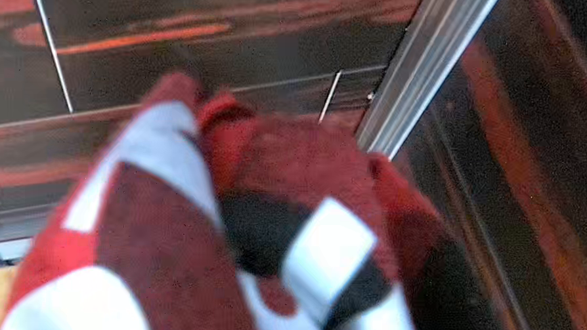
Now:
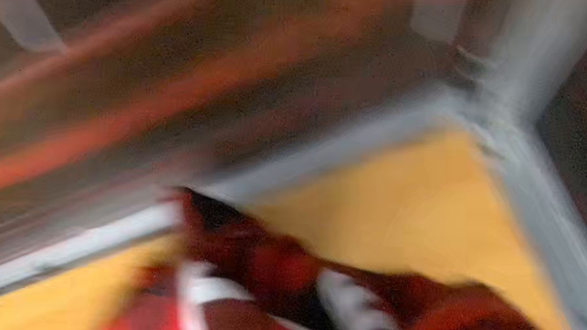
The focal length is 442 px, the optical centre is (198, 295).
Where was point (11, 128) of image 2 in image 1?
[18, 150]
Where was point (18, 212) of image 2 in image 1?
out of view
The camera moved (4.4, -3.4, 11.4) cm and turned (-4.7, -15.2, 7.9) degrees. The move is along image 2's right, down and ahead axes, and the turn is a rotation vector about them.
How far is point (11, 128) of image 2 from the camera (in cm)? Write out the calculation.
Same point in image 1: (18, 150)
Lens distortion: small, but non-square pixels can throw off triangulation
Estimated depth ≈ 25.0 cm
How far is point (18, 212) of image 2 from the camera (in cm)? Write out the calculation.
Same point in image 1: out of view, so can't triangulate
Estimated depth ≈ 32.3 cm
